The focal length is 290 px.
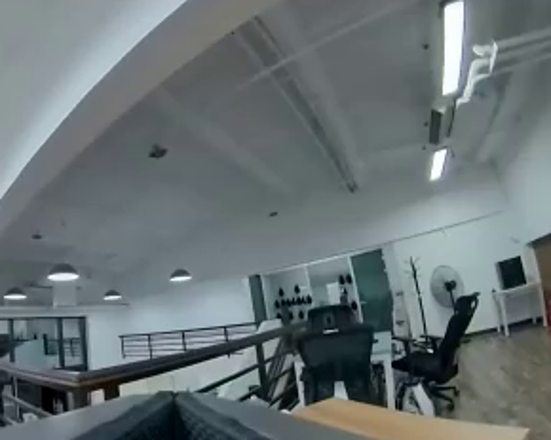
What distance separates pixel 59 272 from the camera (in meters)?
3.494

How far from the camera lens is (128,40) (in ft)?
3.084

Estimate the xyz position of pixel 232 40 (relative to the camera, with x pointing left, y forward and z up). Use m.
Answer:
(0.298, 2.394, 1.615)

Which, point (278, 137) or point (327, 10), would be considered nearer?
point (327, 10)

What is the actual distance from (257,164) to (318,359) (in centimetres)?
322.0

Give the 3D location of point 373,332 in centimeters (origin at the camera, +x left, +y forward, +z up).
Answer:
(-65.1, 180.5, -69.9)

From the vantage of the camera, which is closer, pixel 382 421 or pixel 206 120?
pixel 382 421

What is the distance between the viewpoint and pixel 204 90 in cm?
283.8

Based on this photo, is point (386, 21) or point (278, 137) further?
point (278, 137)

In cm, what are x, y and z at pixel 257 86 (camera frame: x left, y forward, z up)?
(13.9, 299.9, 142.8)

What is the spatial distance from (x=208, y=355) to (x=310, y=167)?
13.022 ft

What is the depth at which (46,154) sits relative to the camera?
3.904 feet

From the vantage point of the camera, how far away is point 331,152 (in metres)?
4.560

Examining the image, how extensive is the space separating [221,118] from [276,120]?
0.705m

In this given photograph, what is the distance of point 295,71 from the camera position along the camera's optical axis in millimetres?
2865

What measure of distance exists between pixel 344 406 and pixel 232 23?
1.513 metres

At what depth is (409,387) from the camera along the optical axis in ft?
7.211

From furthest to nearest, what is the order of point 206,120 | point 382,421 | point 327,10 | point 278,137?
point 278,137
point 206,120
point 327,10
point 382,421

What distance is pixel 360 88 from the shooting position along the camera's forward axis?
3.342 meters

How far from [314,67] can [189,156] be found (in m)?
1.967

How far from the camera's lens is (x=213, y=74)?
2698mm

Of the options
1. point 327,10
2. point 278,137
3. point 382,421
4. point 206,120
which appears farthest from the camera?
point 278,137

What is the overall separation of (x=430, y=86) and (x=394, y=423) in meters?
3.823
